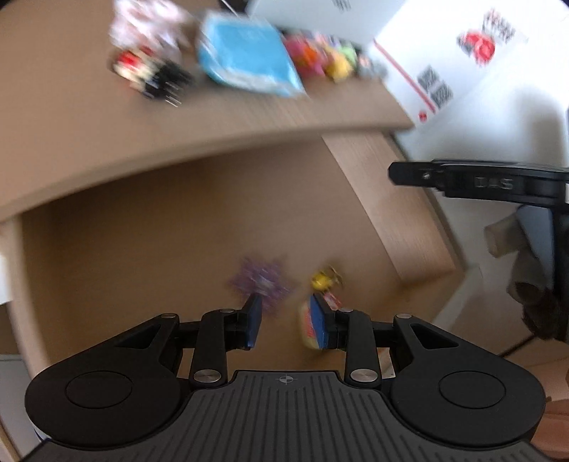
Input: Camera distance of point (233, 109) in cm? Leave out the unit.
Output: 18.6
Input: Camera distance of point (328, 242) in cm? Leave out the unit.
Output: 32.4
Input: Camera distance of point (424, 252) in cm? Leave out the unit.
Output: 29.3
